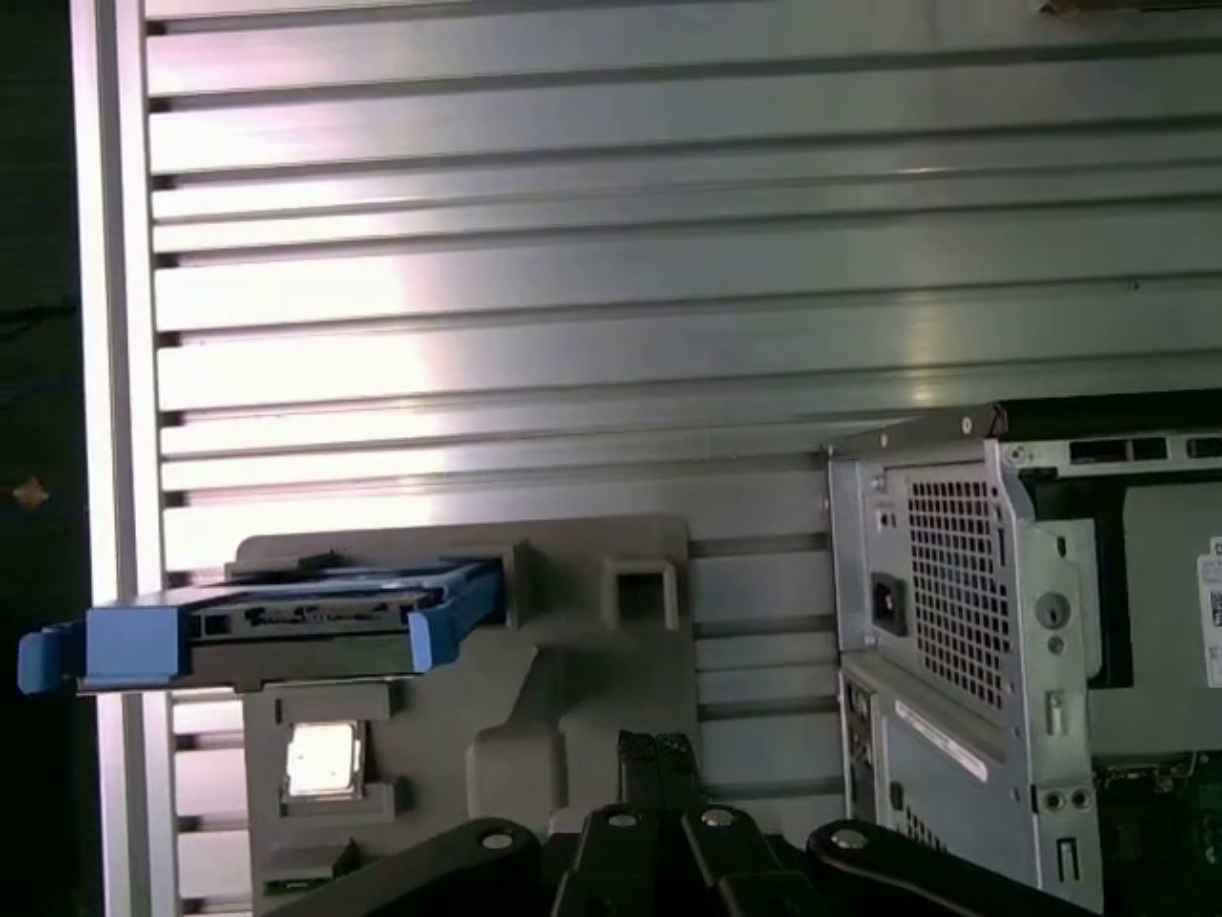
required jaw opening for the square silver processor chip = 3.5 centimetres
